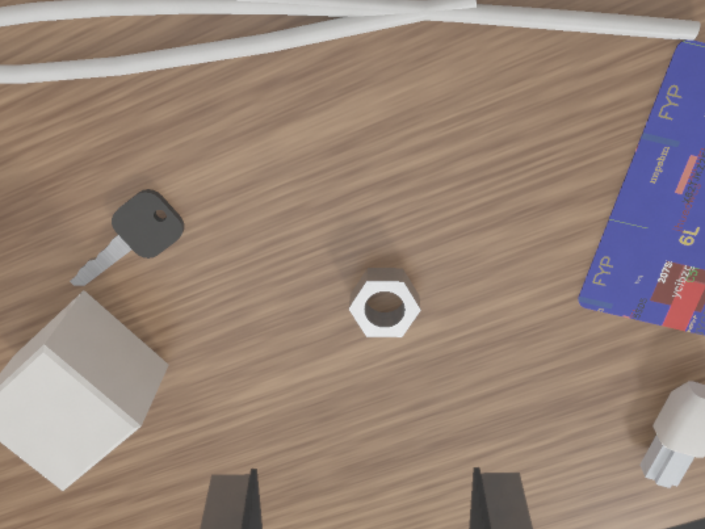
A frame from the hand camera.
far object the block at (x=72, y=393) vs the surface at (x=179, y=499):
the surface at (x=179, y=499)
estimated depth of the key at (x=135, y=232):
26cm
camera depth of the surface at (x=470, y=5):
23cm
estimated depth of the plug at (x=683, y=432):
27cm
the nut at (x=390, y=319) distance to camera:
27cm
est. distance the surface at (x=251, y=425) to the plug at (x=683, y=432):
14cm
